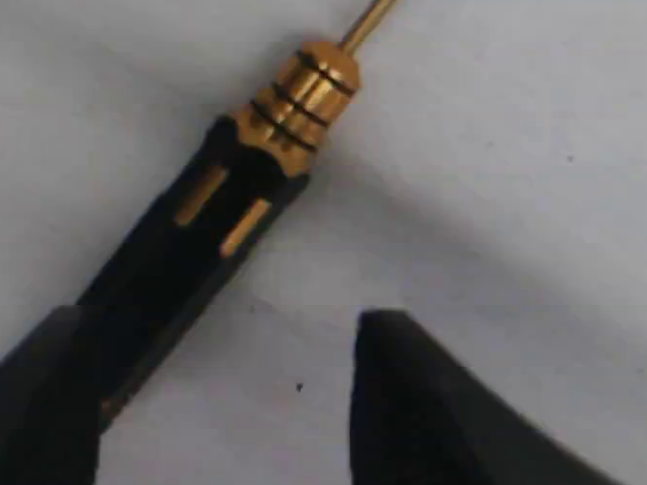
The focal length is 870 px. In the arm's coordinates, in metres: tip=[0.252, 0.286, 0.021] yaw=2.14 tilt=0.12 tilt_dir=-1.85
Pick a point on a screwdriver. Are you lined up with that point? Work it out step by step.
Screwdriver: at (220, 213)
Going straight down, the gripper lands at: (241, 274)
Error right in the image ≈ -0.003 m
Error up in the image ≈ 0.015 m
Image right, in the arm's axes = (cos(yaw), sin(yaw)) = (cos(2.14), sin(2.14)) = (-0.539, 0.842)
Image up, in the arm's axes = (-sin(yaw), cos(yaw)) = (-0.842, -0.539)
Move = error right × image right + error up × image up = -0.003 × (-0.539, 0.842) + 0.015 × (-0.842, -0.539) = (-0.011, -0.011) m
Goal = tip + move = (0.252, 0.286) + (-0.011, -0.011) = (0.241, 0.275) m
Length of the move = √((-0.011)² + (-0.011)²) = 0.016 m
Lined up (within 0.02 m)? 0.016 < 0.02, so yes
